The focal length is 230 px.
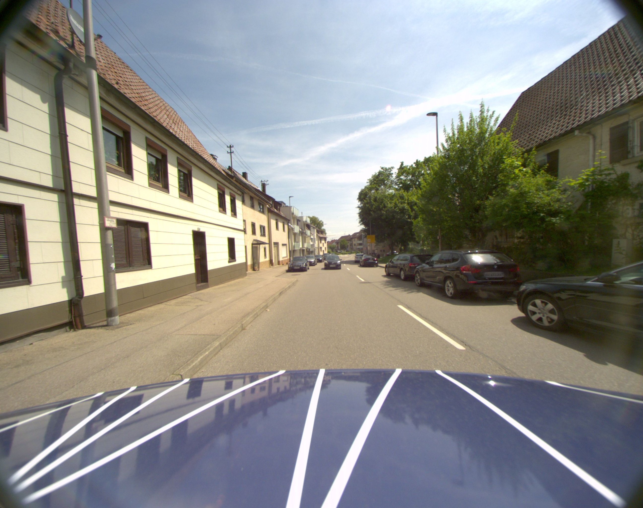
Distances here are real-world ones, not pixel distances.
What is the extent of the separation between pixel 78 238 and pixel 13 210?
99 centimetres

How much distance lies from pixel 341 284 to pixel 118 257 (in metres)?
9.40

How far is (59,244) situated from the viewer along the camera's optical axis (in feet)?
13.2

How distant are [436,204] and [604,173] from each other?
6.42 metres

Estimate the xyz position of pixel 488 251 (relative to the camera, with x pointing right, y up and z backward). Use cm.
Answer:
(938, 26, -1281)

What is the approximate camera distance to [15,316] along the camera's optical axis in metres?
3.40

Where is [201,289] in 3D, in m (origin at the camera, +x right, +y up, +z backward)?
(-4.67, -1.27, -8.70)

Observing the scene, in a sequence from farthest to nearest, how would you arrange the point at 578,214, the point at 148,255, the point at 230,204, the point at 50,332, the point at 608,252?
the point at 230,204 > the point at 578,214 > the point at 608,252 > the point at 148,255 > the point at 50,332

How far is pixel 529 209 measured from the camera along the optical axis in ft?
25.1

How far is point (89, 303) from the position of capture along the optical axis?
4.50 meters

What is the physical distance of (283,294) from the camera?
366 inches

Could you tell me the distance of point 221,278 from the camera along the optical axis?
1055 centimetres

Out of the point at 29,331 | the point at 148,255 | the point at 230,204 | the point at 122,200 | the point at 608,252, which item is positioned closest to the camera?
the point at 29,331

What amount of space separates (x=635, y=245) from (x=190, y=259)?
46.4 ft

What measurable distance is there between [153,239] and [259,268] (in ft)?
48.2

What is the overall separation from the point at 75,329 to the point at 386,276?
13915 mm

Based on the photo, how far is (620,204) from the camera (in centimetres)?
711

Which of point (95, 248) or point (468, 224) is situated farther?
point (468, 224)

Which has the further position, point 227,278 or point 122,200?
point 227,278

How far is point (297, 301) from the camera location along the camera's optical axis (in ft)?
26.3

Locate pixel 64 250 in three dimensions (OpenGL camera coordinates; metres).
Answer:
(-4.56, 0.10, -3.99)

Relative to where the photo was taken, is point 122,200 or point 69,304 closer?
point 69,304

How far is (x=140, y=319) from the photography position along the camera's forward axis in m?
5.45
